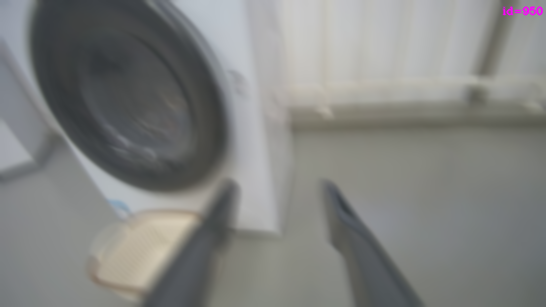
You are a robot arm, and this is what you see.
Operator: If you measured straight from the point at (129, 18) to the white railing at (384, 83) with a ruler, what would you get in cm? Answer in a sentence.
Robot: It's about 112.6 centimetres.
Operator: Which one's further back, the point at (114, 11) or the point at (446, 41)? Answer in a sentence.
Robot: The point at (446, 41) is deeper.
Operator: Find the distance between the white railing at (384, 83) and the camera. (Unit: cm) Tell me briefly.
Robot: About 108.9 centimetres from the camera.
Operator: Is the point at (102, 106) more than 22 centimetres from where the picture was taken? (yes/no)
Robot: yes
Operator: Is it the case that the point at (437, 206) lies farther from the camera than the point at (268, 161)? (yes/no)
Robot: yes
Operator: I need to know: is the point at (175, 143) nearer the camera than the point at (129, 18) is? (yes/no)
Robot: no
